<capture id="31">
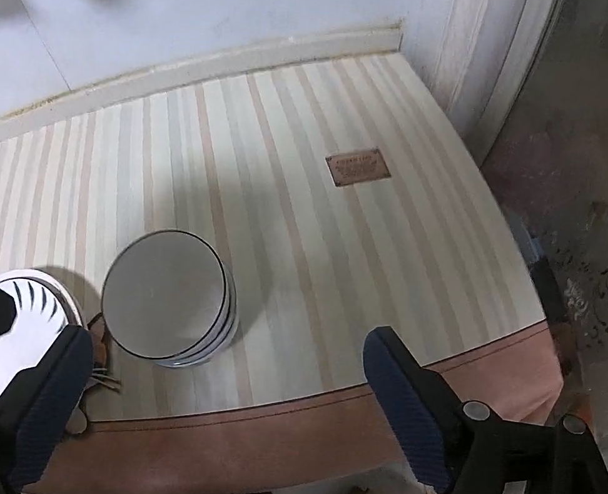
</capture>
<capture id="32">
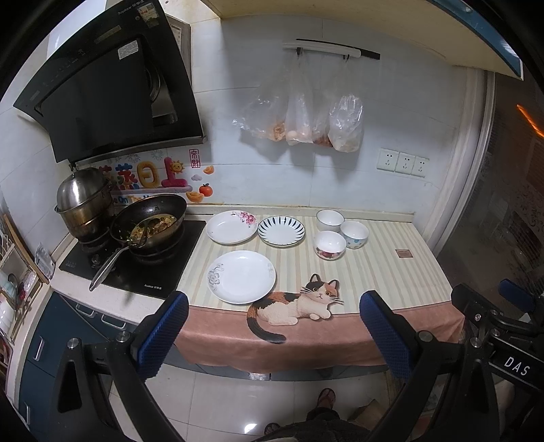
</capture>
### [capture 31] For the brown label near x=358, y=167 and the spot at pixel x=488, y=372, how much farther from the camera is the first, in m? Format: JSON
{"estimate_m": 0.113}

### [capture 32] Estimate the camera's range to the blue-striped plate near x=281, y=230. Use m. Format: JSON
{"estimate_m": 0.815}

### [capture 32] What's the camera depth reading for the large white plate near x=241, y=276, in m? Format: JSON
{"estimate_m": 0.632}

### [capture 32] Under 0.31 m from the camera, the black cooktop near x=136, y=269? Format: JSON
{"estimate": false}

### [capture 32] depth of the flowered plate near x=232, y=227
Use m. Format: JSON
{"estimate_m": 0.829}

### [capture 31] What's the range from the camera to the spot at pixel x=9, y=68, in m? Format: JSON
{"estimate_m": 0.403}

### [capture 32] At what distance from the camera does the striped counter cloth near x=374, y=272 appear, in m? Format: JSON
{"estimate_m": 0.646}

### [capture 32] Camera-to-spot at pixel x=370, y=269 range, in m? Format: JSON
{"estimate_m": 0.656}

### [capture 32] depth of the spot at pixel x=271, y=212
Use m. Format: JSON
{"estimate_m": 0.887}

